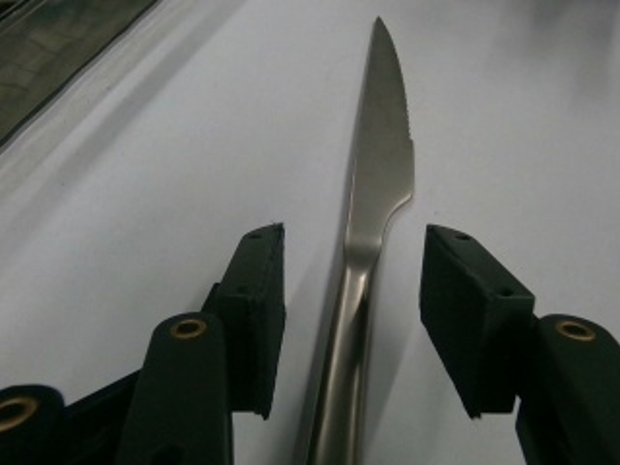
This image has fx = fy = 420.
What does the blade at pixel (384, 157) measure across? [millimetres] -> Approx. 20 millimetres
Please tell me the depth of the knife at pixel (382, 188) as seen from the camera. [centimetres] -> Approx. 14.1 centimetres
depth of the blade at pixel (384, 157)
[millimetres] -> Approx. 148 millimetres
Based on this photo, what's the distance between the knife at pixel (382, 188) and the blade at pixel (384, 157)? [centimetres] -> Approx. 1.3 centimetres
